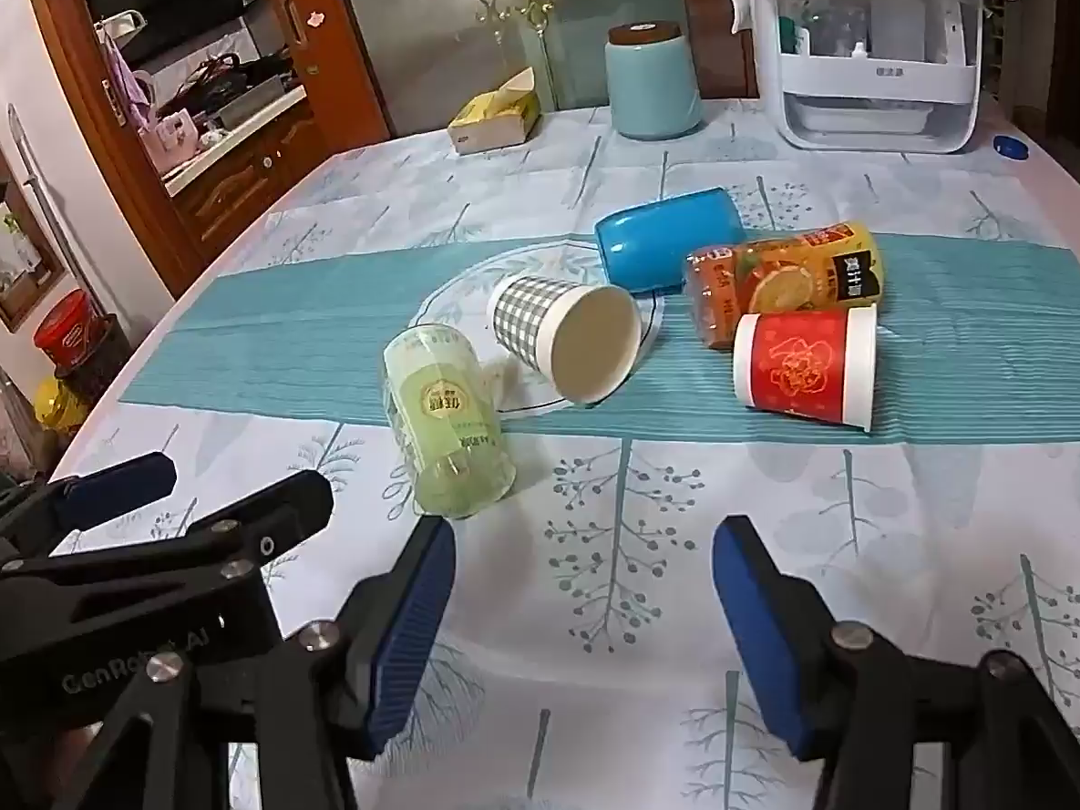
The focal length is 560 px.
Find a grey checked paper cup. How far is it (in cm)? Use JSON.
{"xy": [579, 334], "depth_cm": 32.0}
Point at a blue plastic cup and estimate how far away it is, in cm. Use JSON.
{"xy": [644, 244], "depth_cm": 38.1}
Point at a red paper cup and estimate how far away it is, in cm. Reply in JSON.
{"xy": [797, 363], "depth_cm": 27.4}
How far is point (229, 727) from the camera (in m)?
0.062
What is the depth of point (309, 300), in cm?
51.4
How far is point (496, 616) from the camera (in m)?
0.260
